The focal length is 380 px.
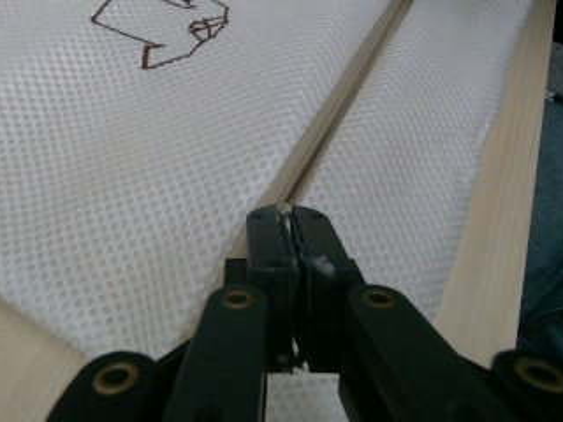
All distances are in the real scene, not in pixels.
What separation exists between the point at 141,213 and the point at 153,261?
0.021 meters

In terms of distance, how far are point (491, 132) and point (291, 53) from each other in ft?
0.381

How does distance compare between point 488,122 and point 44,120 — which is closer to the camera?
point 44,120

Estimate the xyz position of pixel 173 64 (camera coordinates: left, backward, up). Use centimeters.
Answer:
(5.4, -18.5, 7.3)

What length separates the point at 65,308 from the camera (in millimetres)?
125

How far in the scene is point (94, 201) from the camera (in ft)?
0.461

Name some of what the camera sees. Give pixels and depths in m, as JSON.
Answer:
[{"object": "strip", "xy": [338, 97], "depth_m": 0.195}]

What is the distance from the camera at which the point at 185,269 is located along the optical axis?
0.130 meters

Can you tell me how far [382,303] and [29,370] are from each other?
0.394 feet

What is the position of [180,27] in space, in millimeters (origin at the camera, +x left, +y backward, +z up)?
(53, -196, 96)

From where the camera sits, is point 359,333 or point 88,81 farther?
point 88,81

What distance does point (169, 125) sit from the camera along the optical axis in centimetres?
17.0

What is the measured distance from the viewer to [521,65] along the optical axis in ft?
0.791

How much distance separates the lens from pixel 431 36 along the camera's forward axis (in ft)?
0.747

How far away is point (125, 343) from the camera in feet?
0.368

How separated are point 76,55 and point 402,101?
16.2 cm

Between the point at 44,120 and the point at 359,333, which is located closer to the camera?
the point at 359,333

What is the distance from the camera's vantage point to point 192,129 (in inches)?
6.71
